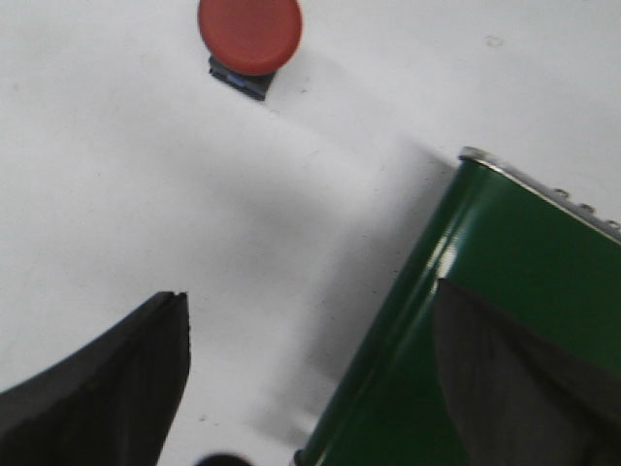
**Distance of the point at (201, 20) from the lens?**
~17.5 cm

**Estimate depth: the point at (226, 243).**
~25.8 cm

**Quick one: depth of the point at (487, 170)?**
~19.8 cm

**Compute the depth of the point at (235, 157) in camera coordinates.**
~25.5 cm

